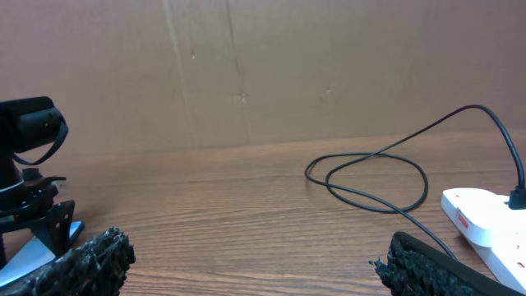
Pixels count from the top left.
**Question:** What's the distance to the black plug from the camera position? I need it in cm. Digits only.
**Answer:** 26.8

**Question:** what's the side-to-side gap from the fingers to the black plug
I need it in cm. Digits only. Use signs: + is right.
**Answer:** +26.0

